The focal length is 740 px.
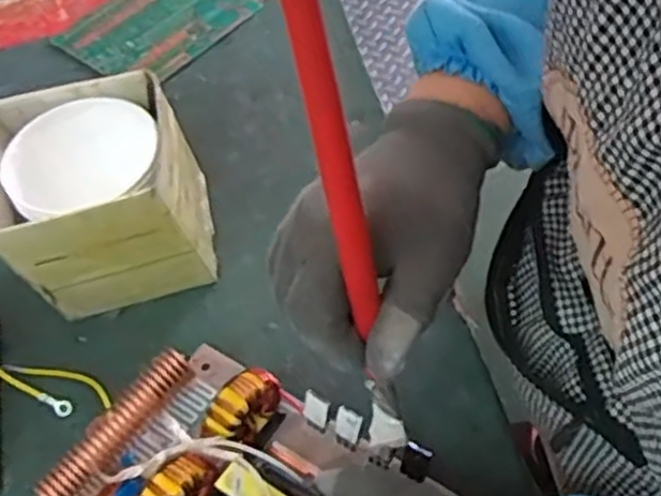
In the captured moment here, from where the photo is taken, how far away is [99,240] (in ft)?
1.606

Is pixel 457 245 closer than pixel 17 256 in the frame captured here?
Yes

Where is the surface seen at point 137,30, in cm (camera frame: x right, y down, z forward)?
(-17.1, -19.9, 72.1)

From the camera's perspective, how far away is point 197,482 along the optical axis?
429 mm

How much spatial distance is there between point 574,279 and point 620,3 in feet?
0.574

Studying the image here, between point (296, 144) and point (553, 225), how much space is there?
0.940 feet

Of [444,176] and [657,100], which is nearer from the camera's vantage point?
[657,100]

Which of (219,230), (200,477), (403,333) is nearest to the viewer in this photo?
(403,333)

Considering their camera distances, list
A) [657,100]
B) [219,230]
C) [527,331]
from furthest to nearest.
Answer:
[219,230] → [527,331] → [657,100]

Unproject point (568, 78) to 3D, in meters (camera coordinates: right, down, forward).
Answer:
(0.086, -0.061, 0.255)

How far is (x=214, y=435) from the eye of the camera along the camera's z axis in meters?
0.446

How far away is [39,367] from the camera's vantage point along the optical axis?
0.544 metres

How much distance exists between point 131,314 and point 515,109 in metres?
0.327

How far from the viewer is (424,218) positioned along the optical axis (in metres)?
0.337

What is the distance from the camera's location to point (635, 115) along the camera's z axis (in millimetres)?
204

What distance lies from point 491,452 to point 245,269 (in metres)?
0.224

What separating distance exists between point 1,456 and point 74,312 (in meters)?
0.101

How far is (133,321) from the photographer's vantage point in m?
0.551

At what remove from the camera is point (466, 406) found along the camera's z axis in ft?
1.516

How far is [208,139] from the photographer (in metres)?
0.625

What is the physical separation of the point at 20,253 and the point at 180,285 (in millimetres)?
104

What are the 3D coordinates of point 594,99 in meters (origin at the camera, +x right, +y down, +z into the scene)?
(0.086, -0.049, 0.231)

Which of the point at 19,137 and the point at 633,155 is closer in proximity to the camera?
the point at 633,155
